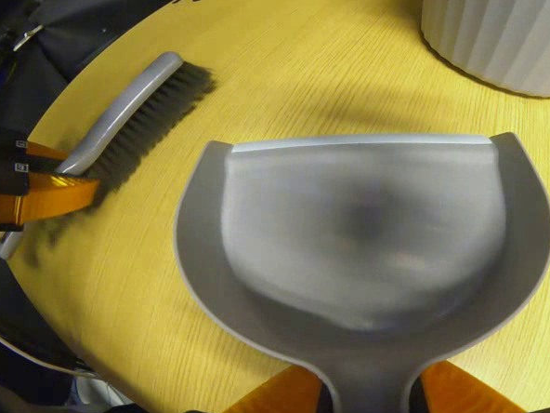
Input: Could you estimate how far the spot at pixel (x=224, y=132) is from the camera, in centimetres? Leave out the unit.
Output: 23.7
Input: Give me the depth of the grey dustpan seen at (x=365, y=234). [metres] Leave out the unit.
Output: 0.162
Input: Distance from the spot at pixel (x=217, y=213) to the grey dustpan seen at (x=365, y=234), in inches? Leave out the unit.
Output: 3.6
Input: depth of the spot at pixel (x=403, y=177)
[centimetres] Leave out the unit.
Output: 16.3
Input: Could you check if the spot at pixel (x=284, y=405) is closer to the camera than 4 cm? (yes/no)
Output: no
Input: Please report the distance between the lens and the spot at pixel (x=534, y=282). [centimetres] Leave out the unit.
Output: 8.9
